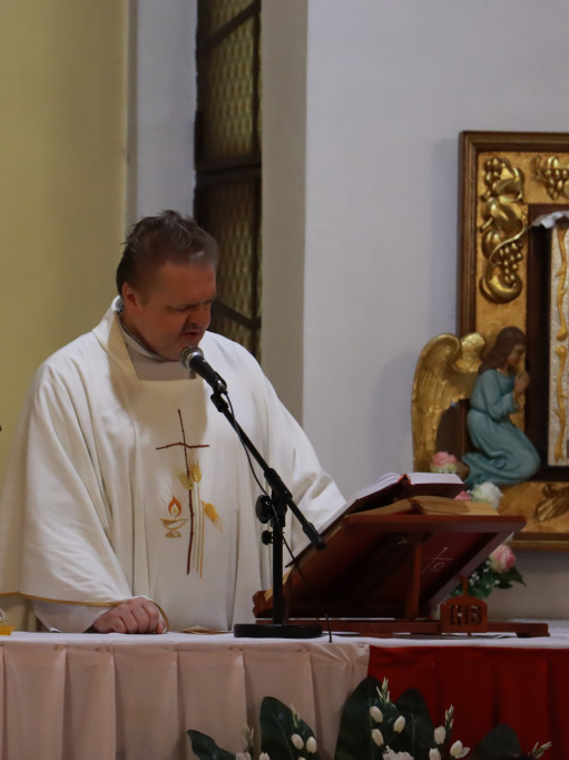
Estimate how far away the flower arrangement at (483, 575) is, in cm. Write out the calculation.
Endpoints: (451, 595), (519, 569)
Physical span ≈ 28.5 cm
Span in the image = √((519 - 451)² + (595 - 569)²) = 73 px
Focal length ≈ 2870 px
Distance from the camera = focal length × physical span / span in the image = 2870 × 28.5 / 73 = 1120.5 cm
